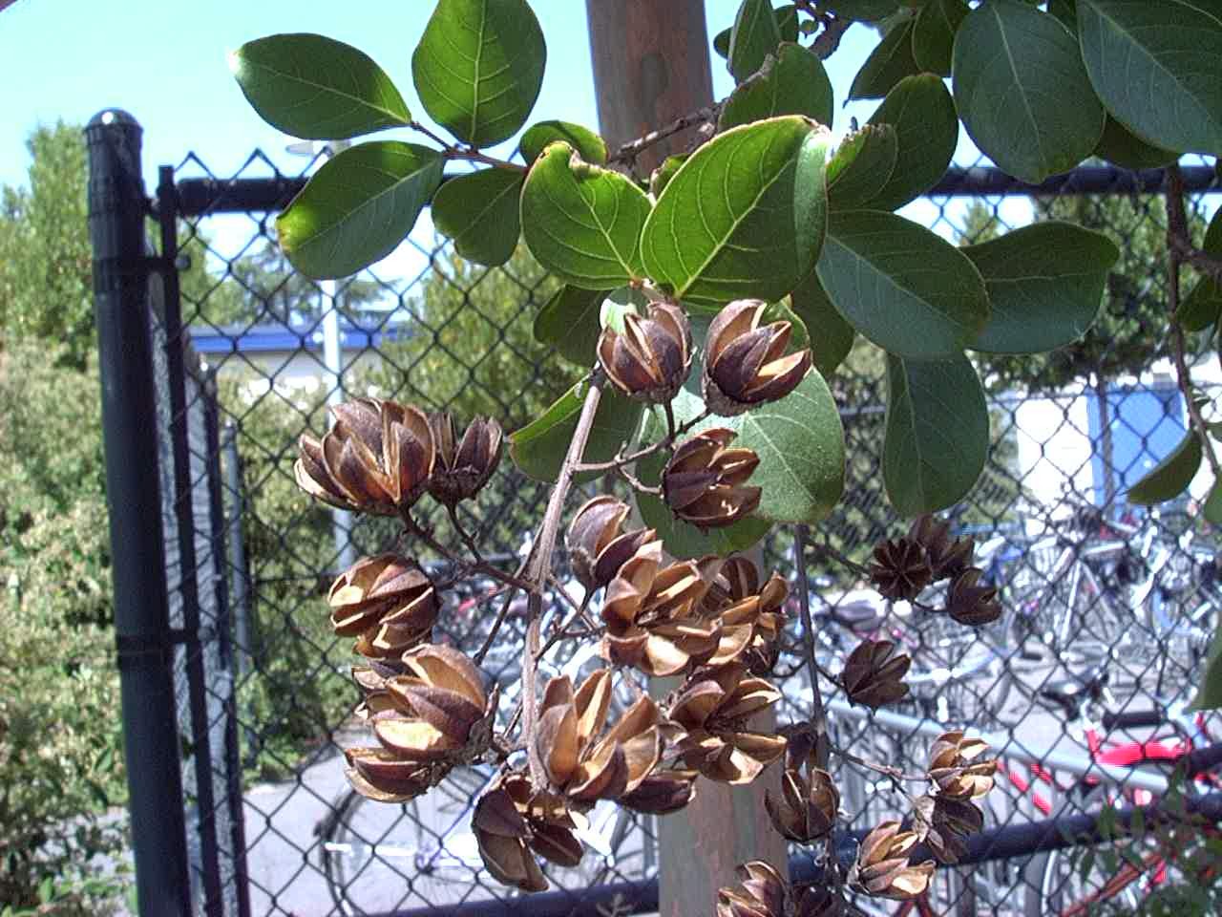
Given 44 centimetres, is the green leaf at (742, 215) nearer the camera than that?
yep

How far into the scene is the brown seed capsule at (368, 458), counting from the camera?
18.4 centimetres

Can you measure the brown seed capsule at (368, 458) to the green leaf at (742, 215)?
4.7 centimetres

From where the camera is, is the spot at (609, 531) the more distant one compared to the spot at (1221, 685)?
nope

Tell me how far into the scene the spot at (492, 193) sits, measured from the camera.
21.6 centimetres

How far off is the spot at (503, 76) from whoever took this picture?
20.9 centimetres

